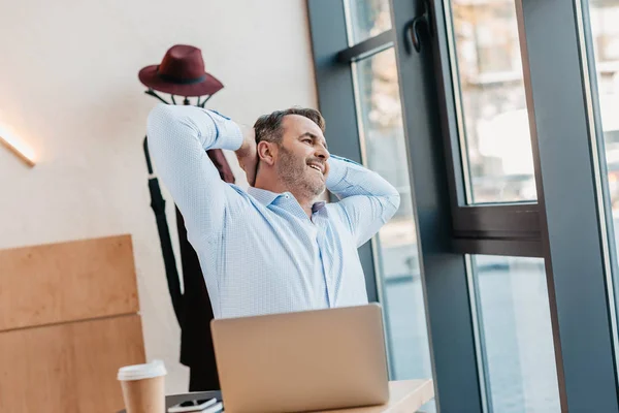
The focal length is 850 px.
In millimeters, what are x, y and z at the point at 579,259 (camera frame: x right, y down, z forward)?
(821, 162, 2590)

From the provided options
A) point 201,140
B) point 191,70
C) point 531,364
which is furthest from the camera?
point 191,70

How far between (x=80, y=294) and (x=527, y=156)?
1.77 meters

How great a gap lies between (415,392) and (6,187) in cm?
248

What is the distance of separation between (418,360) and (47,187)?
185 cm

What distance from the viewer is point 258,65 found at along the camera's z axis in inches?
164

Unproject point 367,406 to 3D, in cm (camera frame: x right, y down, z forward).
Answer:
(12, 41, 174)

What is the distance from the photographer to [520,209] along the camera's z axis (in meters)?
2.88

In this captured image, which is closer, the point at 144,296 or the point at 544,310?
the point at 544,310

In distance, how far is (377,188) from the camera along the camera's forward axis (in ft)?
10.4

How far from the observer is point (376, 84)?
3998 mm

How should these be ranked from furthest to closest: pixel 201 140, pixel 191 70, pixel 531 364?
1. pixel 191 70
2. pixel 531 364
3. pixel 201 140

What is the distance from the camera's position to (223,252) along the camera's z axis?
258cm

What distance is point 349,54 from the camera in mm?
4133

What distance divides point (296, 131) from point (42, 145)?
1.51 metres

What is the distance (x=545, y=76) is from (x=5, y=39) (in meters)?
2.38

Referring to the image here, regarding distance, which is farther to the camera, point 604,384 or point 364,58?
point 364,58

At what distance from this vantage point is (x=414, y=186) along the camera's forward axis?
3.36m

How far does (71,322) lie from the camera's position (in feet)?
10.9

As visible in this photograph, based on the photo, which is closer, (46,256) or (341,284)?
(341,284)

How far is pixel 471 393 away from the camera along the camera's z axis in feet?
11.2

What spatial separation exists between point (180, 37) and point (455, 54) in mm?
1393

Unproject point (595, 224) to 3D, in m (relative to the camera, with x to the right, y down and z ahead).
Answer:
(0.88, 0.06, 2.60)
